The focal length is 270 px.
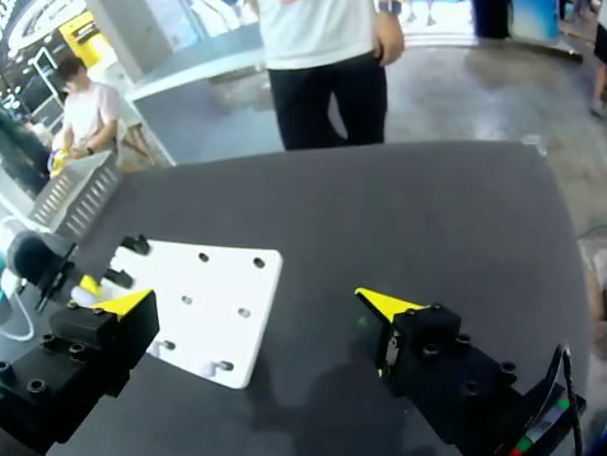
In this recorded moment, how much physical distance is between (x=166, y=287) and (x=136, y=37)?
9.697 ft

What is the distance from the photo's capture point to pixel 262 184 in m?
0.391

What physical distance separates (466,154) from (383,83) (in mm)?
479

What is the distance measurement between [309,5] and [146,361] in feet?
2.447

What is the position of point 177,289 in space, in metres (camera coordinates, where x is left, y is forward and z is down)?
(0.157, 0.311, 0.082)

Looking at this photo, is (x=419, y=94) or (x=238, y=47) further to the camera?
(x=419, y=94)

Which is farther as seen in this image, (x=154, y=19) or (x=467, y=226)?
(x=154, y=19)

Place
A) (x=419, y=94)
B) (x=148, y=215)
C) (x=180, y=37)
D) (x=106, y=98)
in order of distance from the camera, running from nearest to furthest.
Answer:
1. (x=148, y=215)
2. (x=106, y=98)
3. (x=419, y=94)
4. (x=180, y=37)

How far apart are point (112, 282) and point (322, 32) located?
2.234ft

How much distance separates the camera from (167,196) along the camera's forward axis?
0.440 m

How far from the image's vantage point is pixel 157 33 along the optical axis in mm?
2029

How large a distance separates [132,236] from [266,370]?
334 millimetres

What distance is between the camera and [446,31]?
2138 mm

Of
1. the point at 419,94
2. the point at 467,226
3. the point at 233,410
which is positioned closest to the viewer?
the point at 233,410

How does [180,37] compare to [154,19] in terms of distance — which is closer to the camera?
[154,19]

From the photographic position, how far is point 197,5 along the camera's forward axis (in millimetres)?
2263

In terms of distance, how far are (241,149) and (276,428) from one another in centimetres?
176.0

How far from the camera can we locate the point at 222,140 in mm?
1905

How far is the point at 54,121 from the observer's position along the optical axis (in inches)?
133.70

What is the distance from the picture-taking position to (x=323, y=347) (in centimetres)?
23.8

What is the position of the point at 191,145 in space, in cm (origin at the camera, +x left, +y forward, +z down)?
(83.7, 184.1, -61.5)

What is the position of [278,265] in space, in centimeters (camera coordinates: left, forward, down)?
(2.8, 29.9, 4.2)

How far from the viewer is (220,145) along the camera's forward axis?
1874mm
